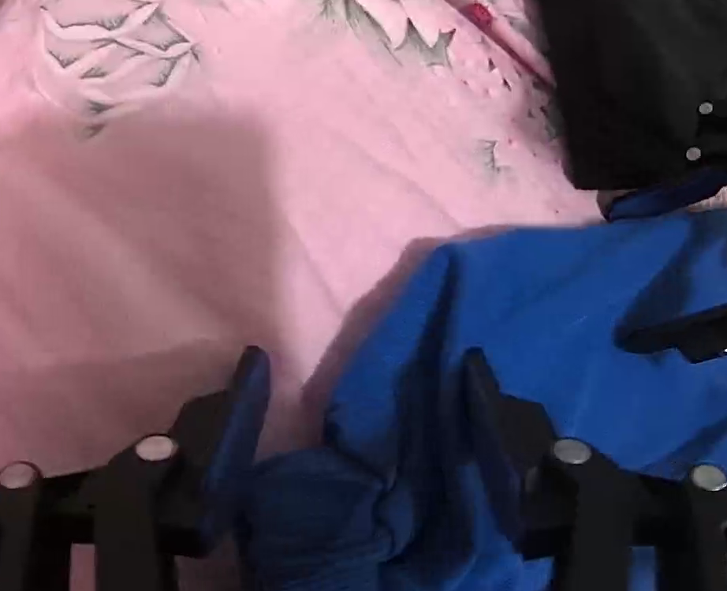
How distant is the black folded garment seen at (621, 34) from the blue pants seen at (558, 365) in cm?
roughly 15.9cm

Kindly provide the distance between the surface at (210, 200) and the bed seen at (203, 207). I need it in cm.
roughly 0.3cm

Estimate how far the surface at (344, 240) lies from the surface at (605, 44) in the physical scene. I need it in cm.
roughly 15.6cm

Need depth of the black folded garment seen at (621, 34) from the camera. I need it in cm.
roughly 18.3cm

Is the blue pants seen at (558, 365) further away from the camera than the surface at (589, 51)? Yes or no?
no

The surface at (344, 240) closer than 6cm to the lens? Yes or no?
no

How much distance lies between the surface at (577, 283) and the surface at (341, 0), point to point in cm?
roughly 14.1cm

